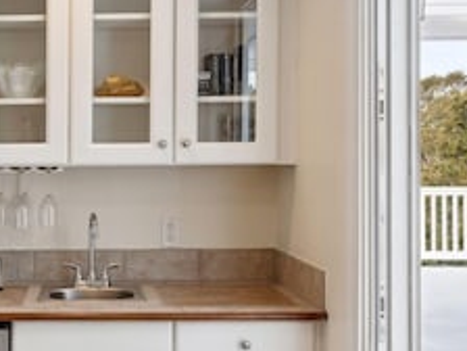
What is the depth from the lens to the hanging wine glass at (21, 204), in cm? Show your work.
Edges: (20, 169), (22, 231)
Physical size parallel to the image plane ≈ 25.1 cm
Size in the image = sqrt((22 - 20)^2 + (231 - 169)^2) = 62 px
Focal length ≈ 810 px
Depth = focal length * physical size / size in the image = 810 * 25.1 / 62 = 327.9 cm
